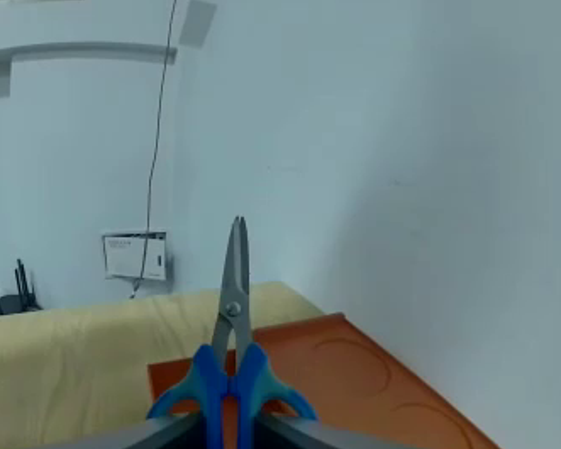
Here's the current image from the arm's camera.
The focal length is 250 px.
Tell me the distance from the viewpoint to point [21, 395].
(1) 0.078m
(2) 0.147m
(2)
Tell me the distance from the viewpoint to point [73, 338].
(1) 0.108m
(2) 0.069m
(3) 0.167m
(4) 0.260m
(4)
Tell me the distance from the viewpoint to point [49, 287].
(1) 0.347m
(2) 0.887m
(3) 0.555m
(2)
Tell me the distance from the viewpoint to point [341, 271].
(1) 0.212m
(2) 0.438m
(2)
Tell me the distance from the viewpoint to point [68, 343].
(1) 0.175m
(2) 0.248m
(2)
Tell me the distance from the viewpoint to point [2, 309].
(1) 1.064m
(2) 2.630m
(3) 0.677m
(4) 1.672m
(3)
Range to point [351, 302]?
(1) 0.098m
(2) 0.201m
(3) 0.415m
(3)
